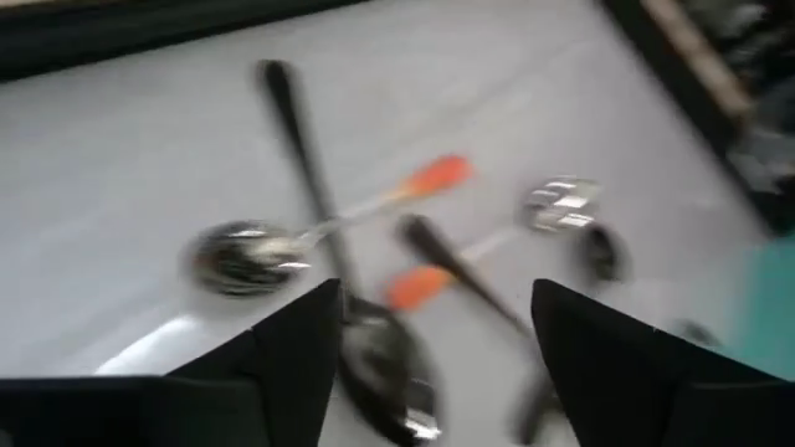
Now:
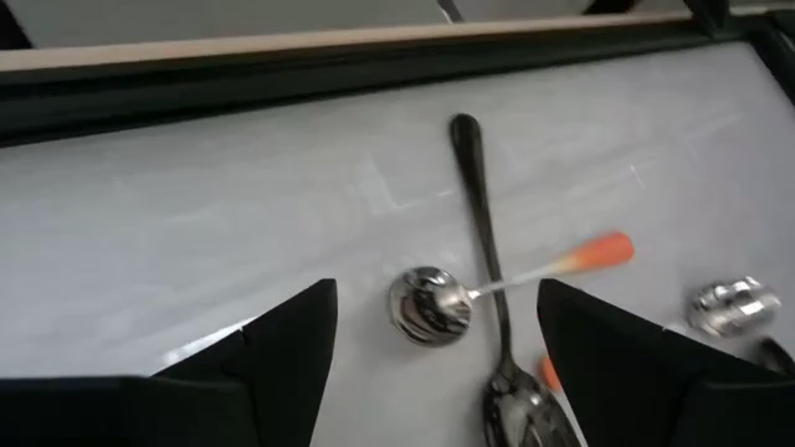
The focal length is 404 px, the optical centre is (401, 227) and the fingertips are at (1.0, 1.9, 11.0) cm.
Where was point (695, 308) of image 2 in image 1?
[530, 211]
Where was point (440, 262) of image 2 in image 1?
[261, 209]
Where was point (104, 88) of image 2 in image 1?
out of view
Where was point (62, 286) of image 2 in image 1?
out of view
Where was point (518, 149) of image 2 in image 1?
[340, 87]
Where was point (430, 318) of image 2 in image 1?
[241, 273]
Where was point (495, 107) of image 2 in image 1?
[306, 48]
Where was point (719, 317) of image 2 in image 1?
[552, 215]
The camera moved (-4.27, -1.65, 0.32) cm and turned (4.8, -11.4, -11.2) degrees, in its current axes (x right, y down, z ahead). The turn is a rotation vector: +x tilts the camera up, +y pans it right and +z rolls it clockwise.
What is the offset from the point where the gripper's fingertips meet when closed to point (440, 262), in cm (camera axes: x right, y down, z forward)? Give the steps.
In image 1: (261, 209)
Lens distortion: small
With the camera's turn undone = (261, 209) rotated by (-4.8, 11.4, 11.2) degrees = (349, 225)
Disparity in x = 349 - 440 = -91 px
Pixels from centre = 349 - 401 = -52 px
Depth = (focal length × move right - pixels from centre × move ahead) / disparity = (404 × (-4.27) - (-52) × 0.32) / (-91) = (-1725.08 - (-16.64)) / (-91) = -1708.44 / (-91) = 18.8 cm
Right of the camera = (x - centre x) × depth / focal length = (440 - 401) × 18.8 / 404 = 1.8 cm
Down from the camera = (y - centre y) × depth / focal length = (262 - 227) × 18.8 / 404 = 1.6 cm
From the fingertips = (right, down, depth) - fingertips = (1.8, 1.6, 18.8) - (1.0, 1.9, 11.0) = (0.8, -0.3, 7.8) cm
Between the fingers? no
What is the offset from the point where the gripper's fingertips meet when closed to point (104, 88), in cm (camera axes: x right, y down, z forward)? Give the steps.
In image 1: out of view, so can't triangulate
Estimated depth ≈ 15.7 cm
Right of the camera ≈ -11.7 cm
Down from the camera ≈ -5.5 cm
From the fingertips = (right, down, depth) - fingertips = (-11.7, -5.5, 15.7) - (1.0, 1.9, 11.0) = (-12.7, -7.4, 4.7) cm
Between the fingers? no
